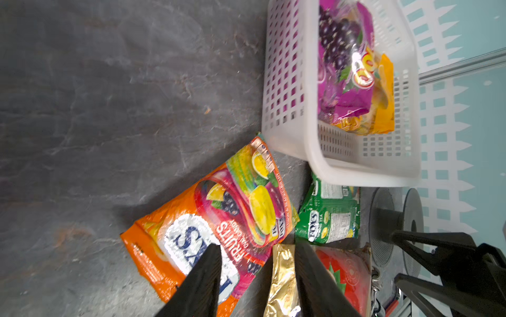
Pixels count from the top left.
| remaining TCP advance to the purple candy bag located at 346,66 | 19.6 centimeters |
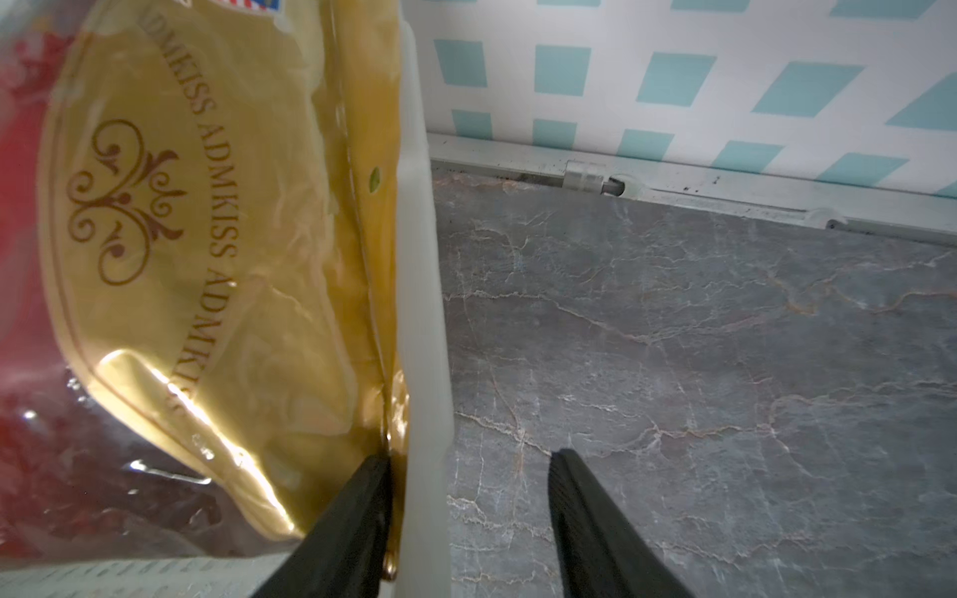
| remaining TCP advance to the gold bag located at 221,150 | 2.9 centimeters |
